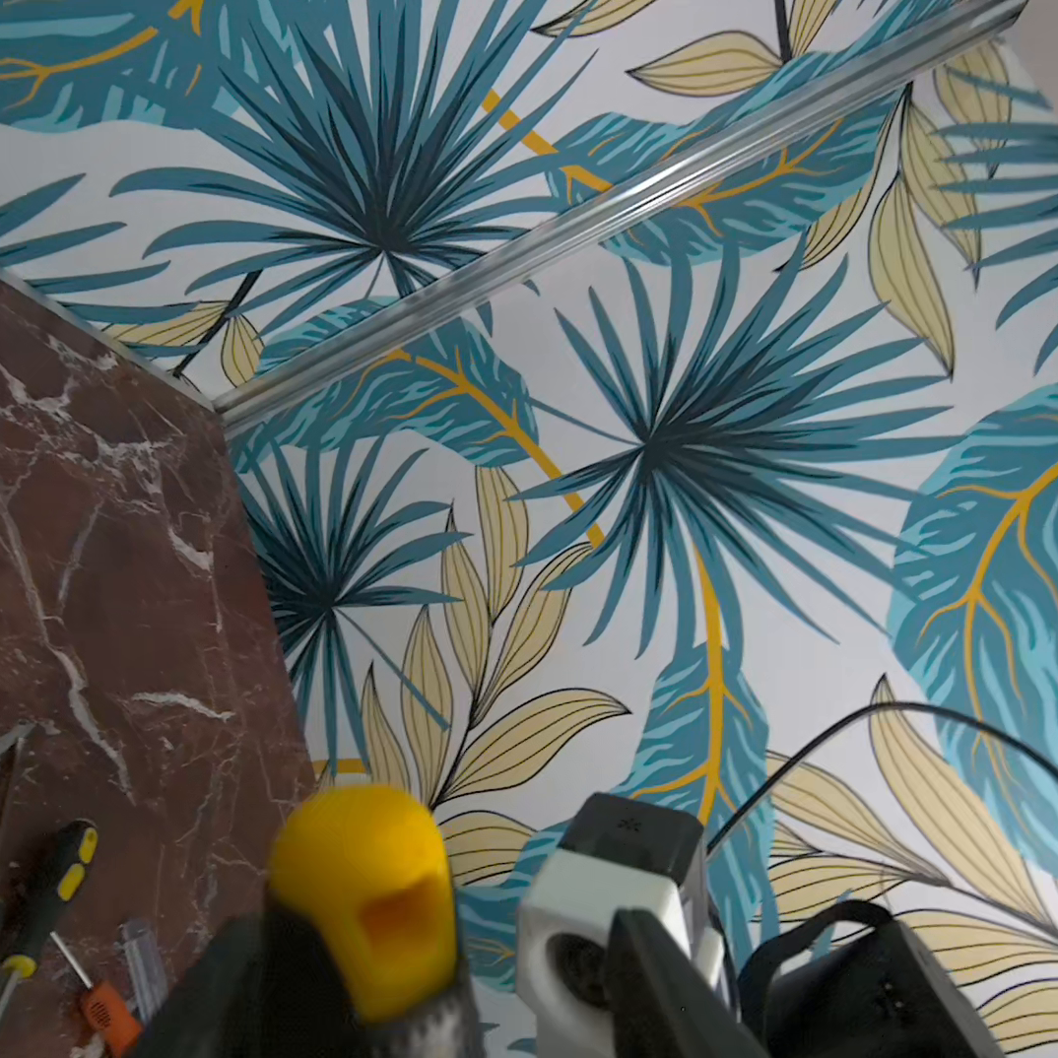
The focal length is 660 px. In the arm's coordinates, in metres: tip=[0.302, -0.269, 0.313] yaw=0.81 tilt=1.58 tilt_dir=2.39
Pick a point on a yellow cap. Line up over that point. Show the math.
Yellow cap: pixel (400, 928)
Spot straight below the gripper: left of the picture
Gap right in the picture: about -0.022 m (measured in the arm's xy plane; from this camera angle, the point appears right of the landing spot)
Gap up in the picture: about -0.016 m
Picture right, in the arm's axes = (cos(yaw), sin(yaw)) = (cos(0.81), sin(0.81)) = (0.689, 0.724)
Picture up, in the arm's axes = (-sin(yaw), cos(yaw)) = (-0.724, 0.689)
Move = gap right * picture right + gap up * picture up = -0.022 * (0.689, 0.724) + (-0.016) * (-0.724, 0.689) = (-0.004, -0.027) m
Target = tip + move = (0.302, -0.269) + (-0.004, -0.027) = (0.298, -0.296) m
Length of the move = sqrt((-0.004)^2 + (-0.027)^2) = 0.027 m
Lined up before moving (within 0.02 m)? 0.027 >= 0.02, so no
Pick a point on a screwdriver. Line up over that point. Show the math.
Screwdriver: pixel (58, 879)
Spot straight below the gripper: left of the picture
Gap right in the picture: about 0.110 m
Gap up in the picture: about 0.190 m
Picture right, in the arm's axes = (cos(yaw), sin(yaw)) = (cos(0.81), sin(0.81)) = (0.689, 0.724)
Picture up, in the arm's axes = (-sin(yaw), cos(yaw)) = (-0.724, 0.689)
Move = gap right * picture right + gap up * picture up = 0.110 * (0.689, 0.724) + 0.190 * (-0.724, 0.689) = (-0.062, 0.211) m
Target = tip + move = (0.302, -0.269) + (-0.062, 0.211) = (0.240, -0.058) m
Length of the move = sqrt((-0.062)^2 + 0.211^2) = 0.220 m
Lined up before moving (within 0.02 m)? 0.220 >= 0.02, so no
